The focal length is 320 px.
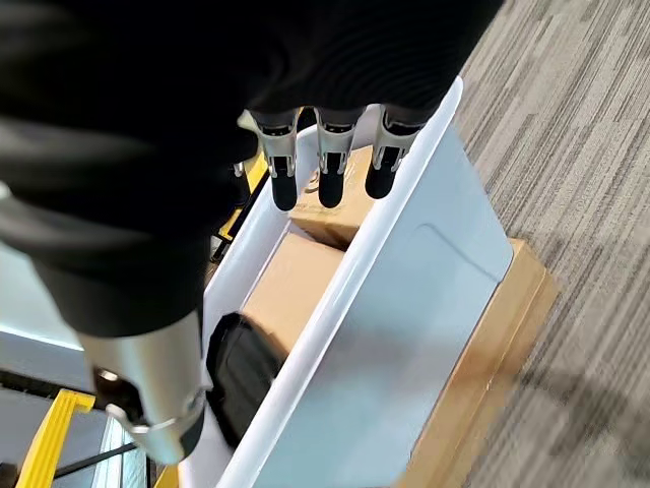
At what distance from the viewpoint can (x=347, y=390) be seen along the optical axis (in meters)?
0.316

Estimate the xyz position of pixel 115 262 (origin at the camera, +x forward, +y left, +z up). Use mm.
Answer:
(54, 32, -1)

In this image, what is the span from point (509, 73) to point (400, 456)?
3.270 feet

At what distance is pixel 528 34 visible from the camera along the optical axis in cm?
89.9

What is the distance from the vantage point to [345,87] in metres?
0.075

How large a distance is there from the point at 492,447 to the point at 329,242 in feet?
1.344

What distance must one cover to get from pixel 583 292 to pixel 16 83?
2.280 feet

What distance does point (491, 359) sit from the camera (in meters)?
0.476

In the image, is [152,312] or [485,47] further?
[485,47]

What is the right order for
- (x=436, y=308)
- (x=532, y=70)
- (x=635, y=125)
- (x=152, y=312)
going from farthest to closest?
(x=532, y=70) → (x=635, y=125) → (x=436, y=308) → (x=152, y=312)

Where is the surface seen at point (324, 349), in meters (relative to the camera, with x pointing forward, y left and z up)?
(0.267, -0.012, -0.075)

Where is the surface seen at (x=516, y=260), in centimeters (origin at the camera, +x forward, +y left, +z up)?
(47.0, -30.2, -0.2)

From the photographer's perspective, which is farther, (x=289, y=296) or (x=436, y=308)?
(x=289, y=296)

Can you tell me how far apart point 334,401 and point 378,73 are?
11.63 inches

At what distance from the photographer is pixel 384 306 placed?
0.320 m

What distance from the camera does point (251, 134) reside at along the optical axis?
6.3cm

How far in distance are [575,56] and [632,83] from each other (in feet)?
0.597

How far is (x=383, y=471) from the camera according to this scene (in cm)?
38.1

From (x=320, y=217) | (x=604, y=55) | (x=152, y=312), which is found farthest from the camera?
(x=604, y=55)

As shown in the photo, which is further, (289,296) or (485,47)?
(485,47)

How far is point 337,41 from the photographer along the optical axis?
0.203 feet

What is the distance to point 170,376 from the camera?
72mm

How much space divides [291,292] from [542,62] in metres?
0.896
